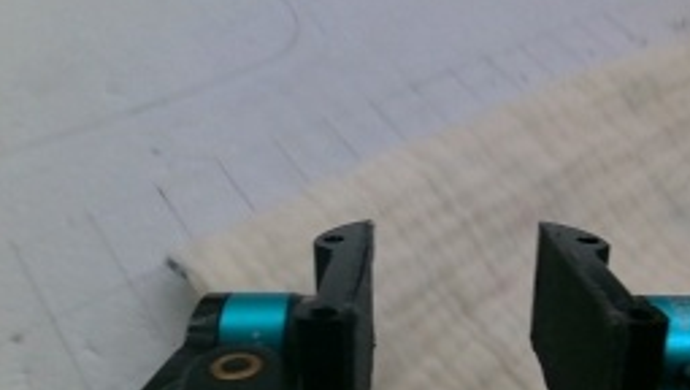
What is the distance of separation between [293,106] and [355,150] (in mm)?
27

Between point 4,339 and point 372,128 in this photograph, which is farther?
point 372,128

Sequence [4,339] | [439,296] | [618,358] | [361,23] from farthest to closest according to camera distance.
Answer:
[361,23] > [439,296] > [4,339] > [618,358]

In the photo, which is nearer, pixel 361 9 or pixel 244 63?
pixel 244 63

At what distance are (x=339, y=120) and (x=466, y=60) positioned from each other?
6.5 cm

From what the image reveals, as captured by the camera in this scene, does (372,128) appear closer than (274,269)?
No

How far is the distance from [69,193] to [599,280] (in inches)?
5.73

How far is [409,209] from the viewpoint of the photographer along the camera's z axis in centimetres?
18.4

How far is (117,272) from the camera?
15.8 centimetres

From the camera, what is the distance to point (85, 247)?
161 mm

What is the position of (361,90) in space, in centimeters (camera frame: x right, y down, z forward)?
(0.7, -3.7, 21.5)

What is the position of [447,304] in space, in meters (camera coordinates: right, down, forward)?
(0.030, 0.031, 0.165)

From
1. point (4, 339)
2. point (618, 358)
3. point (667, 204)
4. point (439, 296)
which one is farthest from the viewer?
point (667, 204)

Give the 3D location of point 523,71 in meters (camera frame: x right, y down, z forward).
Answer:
(0.073, -0.050, 0.237)

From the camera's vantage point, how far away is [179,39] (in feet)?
0.71

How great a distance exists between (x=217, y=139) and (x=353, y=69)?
0.197 ft

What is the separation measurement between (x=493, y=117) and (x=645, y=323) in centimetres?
15.8

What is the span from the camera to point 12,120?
18.5 cm

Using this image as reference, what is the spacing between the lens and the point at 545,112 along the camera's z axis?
223 mm

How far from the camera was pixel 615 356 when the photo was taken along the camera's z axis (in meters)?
0.07

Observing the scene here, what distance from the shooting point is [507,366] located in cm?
15.5

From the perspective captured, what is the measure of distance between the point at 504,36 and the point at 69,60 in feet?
0.54

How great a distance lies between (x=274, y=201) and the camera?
17.9cm
